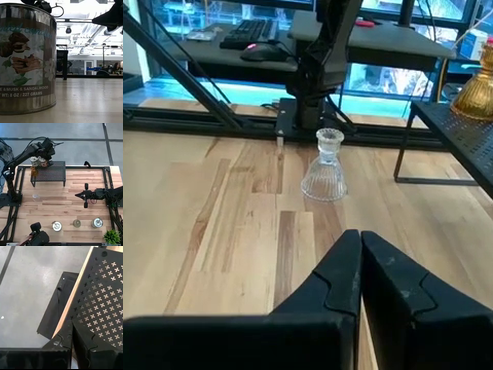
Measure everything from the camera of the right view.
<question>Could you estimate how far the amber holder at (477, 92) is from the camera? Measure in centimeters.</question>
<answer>43.5 centimeters</answer>
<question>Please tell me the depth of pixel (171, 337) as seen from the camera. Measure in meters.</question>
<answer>0.035 meters</answer>
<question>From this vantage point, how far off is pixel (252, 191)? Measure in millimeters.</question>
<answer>492 millimeters</answer>
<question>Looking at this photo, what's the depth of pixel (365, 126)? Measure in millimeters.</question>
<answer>698 millimeters</answer>
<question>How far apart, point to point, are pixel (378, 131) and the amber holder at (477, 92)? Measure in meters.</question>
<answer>0.274 meters</answer>
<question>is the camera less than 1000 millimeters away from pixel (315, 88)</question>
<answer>Yes</answer>
